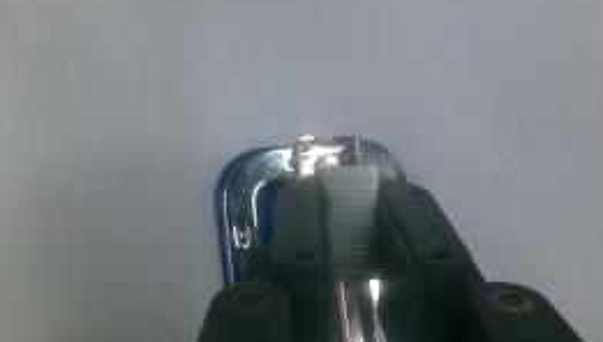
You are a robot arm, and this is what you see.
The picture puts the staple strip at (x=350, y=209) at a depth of 9.8 cm.
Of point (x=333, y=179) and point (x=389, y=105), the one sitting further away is point (x=389, y=105).
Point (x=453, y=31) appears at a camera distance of 17.5 cm.
